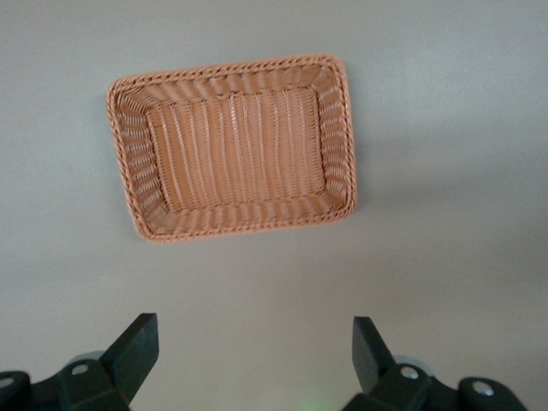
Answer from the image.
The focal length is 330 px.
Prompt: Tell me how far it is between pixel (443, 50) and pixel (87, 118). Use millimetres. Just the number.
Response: 586

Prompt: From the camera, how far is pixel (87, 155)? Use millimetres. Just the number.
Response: 543

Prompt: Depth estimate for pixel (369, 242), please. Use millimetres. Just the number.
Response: 592

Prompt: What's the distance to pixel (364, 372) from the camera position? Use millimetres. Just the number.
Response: 129

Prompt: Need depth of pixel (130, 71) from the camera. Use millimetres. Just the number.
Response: 520

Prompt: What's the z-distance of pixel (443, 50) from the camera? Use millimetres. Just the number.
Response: 531

